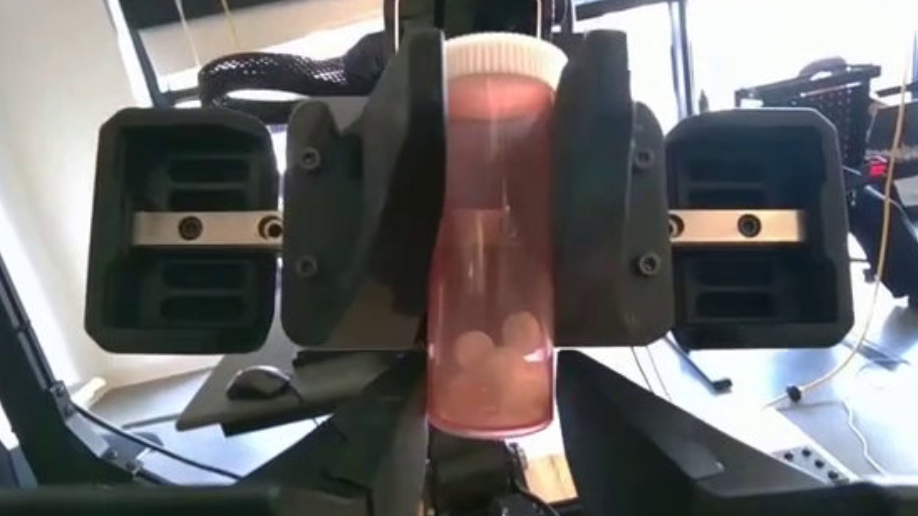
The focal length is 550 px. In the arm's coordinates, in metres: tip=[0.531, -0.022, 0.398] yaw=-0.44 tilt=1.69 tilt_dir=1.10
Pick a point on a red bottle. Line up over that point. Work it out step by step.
Red bottle: pixel (488, 243)
Going straight down, the gripper lands at: (503, 370)
Offset right in the picture ≈ 0.001 m
Offset up in the picture ≈ -0.002 m
Picture right, in the arm's axes = (cos(yaw), sin(yaw)) = (cos(-0.44), sin(-0.44)) = (0.905, -0.426)
Picture up, in the arm's axes = (-sin(yaw), cos(yaw)) = (0.426, 0.905)
Move = offset right * picture right + offset up * picture up = 0.001 * (0.905, -0.426) + (-0.002) * (0.426, 0.905) = (0.000, -0.002) m
Goal = tip + move = (0.531, -0.022) + (0.000, -0.002) = (0.531, -0.024) m
Distance to move = sqrt(0.000^2 + (-0.002)^2) = 0.002 m
Lined up before the move (within 0.02 m)? 0.002 < 0.02, so yes
